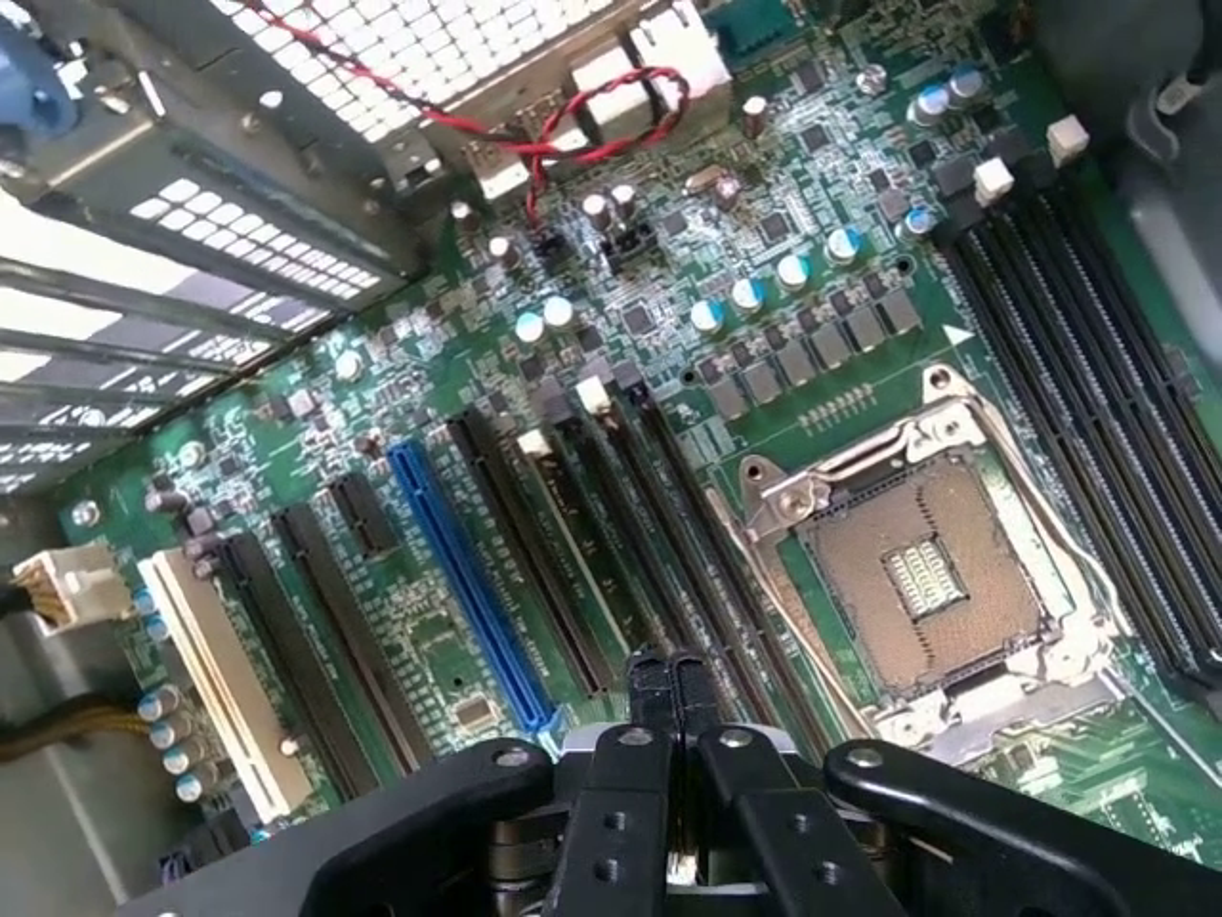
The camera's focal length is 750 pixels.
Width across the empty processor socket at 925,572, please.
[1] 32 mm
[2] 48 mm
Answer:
2
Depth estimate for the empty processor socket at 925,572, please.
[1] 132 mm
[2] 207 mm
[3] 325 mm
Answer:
2
